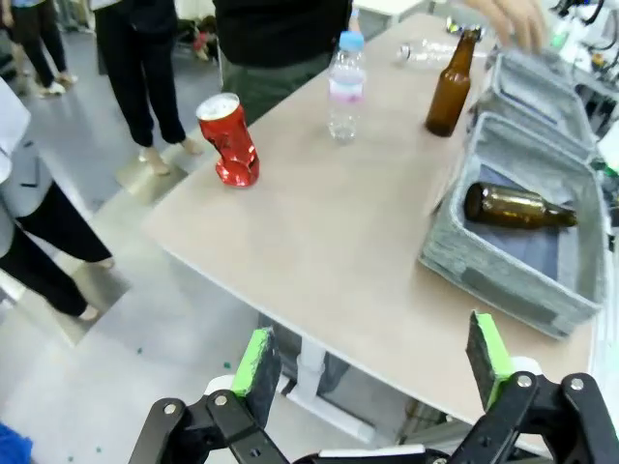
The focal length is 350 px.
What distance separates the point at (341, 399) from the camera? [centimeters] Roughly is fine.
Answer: Around 107 centimeters.
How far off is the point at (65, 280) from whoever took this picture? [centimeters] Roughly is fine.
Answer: Around 104 centimeters.
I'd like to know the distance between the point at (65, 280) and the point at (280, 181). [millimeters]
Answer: Around 1037 millimeters.
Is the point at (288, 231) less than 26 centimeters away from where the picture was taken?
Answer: No.
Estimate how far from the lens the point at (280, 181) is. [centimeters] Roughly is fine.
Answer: Around 48 centimeters.
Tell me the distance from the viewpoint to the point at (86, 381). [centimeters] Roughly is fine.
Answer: Around 104 centimeters.
